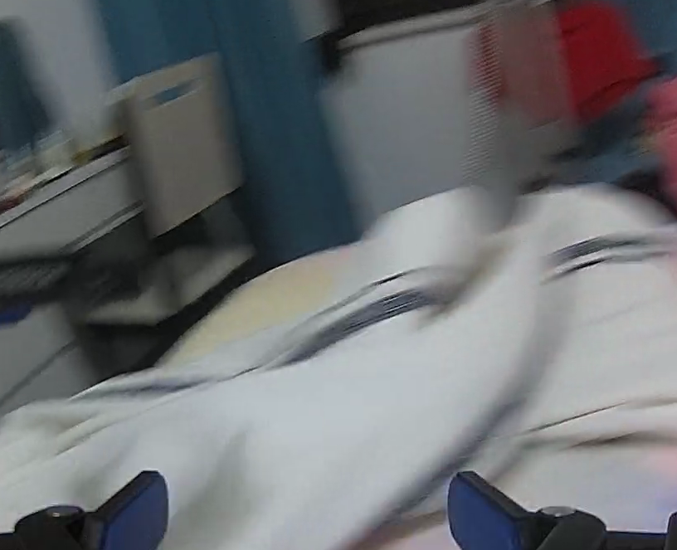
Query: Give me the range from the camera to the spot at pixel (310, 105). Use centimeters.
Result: 185.3
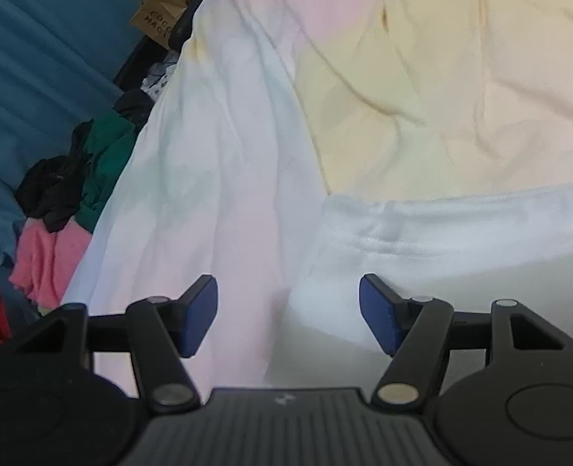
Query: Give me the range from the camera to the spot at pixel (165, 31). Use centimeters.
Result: 126.5
